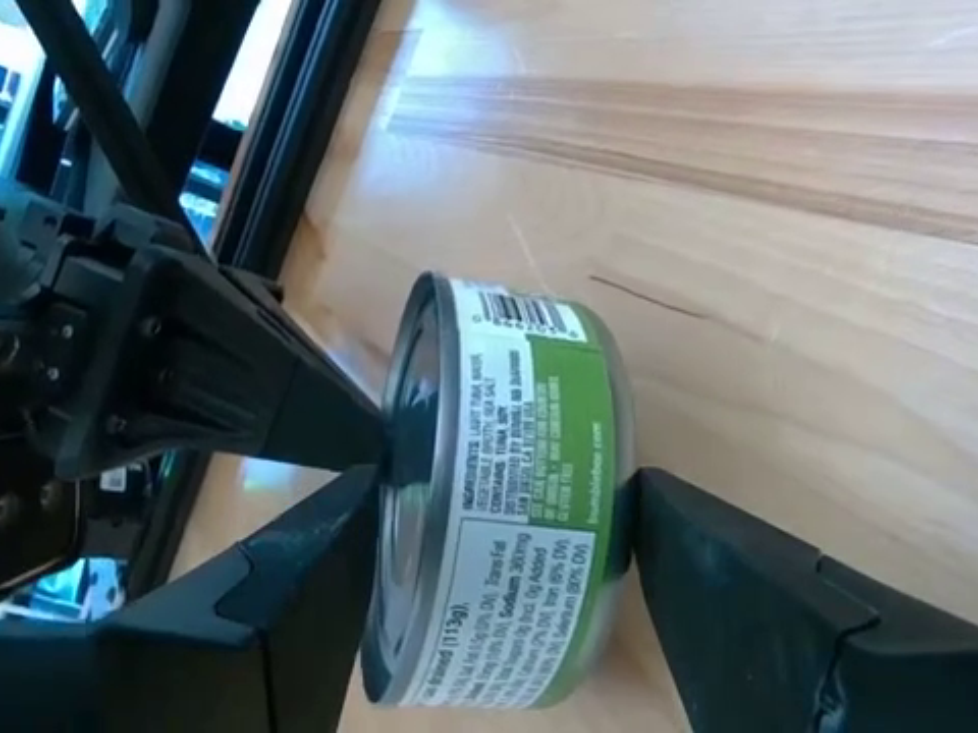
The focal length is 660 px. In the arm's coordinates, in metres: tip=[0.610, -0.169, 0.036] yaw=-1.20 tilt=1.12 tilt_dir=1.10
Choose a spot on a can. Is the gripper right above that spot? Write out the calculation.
Can: at (510, 408)
Going straight down, the gripper lands at: (511, 488)
Offset right in the picture ~ 0.011 m
Offset up in the picture ~ 0.009 m
Picture right, in the arm's axes = (cos(yaw), sin(yaw)) = (cos(-1.20), sin(-1.20)) = (0.362, -0.932)
Picture up, in the arm's axes = (-sin(yaw), cos(yaw)) = (0.932, 0.362)
Move = offset right * picture right + offset up * picture up = 0.011 * (0.362, -0.932) + 0.009 * (0.932, 0.362) = (0.012, -0.007) m
Goal = tip + move = (0.610, -0.169) + (0.012, -0.007) = (0.622, -0.176) m
Length of the move = sqrt(0.012**2 + (-0.007)**2) = 0.014 m
Lined up (within 0.02 m)? 0.014 < 0.02, so yes
